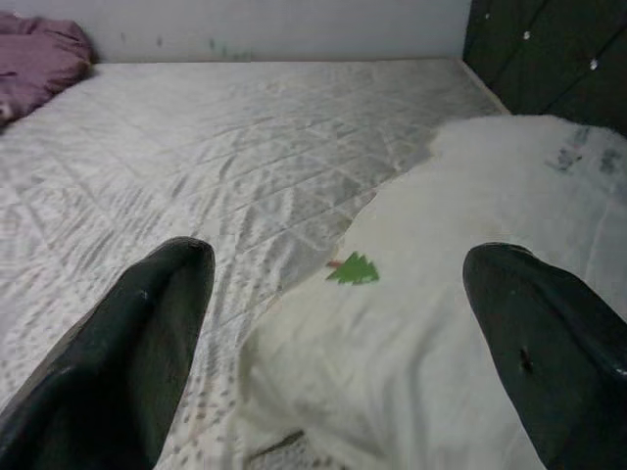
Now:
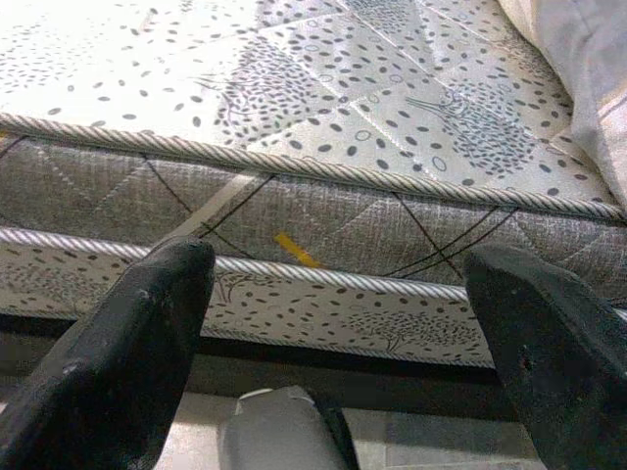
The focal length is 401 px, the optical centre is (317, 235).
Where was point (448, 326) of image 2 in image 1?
out of view
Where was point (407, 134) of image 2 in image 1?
out of view
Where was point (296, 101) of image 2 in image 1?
out of view
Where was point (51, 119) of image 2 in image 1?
out of view
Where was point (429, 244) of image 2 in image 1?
out of view
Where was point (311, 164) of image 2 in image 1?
out of view
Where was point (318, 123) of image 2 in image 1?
out of view
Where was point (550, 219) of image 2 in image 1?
out of view
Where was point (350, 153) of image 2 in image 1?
out of view
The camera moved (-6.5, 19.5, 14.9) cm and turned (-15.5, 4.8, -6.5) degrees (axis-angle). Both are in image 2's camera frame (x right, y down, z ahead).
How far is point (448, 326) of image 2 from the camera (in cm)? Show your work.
In image 1: out of view, so can't triangulate
Depth by eye ~ 29.0 cm
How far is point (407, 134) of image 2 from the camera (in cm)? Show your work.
In image 1: out of view, so can't triangulate
Depth by eye ~ 24.8 cm
